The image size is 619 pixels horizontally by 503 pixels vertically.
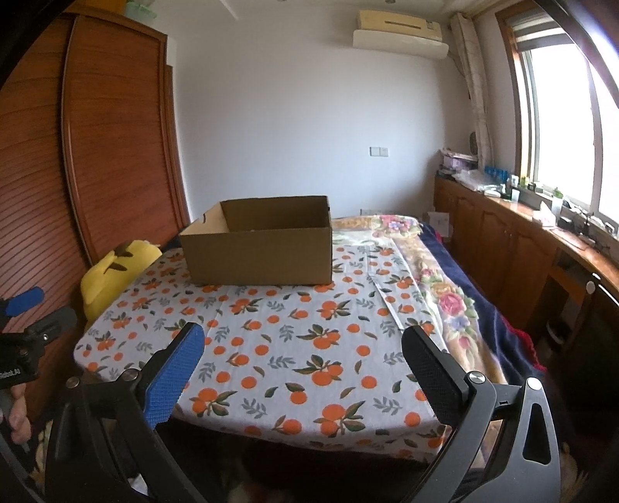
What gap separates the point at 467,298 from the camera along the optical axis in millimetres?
745

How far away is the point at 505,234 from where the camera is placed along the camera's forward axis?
105.7 centimetres

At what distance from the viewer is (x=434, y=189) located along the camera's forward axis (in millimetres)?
2046

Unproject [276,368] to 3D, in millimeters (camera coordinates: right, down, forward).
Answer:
(-37, 156, 301)

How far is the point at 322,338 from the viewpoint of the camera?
13.77 inches

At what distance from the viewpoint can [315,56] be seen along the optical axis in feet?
5.18

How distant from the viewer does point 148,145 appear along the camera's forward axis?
0.96 m

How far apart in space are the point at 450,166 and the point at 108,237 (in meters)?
2.45

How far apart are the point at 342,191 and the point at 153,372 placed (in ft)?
7.38

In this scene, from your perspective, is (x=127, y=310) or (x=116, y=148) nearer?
(x=127, y=310)

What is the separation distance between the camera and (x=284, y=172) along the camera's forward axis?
84.08 inches

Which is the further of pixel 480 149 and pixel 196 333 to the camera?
pixel 480 149

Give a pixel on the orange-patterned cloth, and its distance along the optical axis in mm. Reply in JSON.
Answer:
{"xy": [294, 340], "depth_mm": 348}

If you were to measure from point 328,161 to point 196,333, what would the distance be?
2.17 m

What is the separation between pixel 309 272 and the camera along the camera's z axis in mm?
459

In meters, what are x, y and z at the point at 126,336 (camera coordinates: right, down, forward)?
(-0.334, 0.152, 0.338)

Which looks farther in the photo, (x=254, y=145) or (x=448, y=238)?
(x=254, y=145)

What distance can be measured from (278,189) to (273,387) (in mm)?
2113
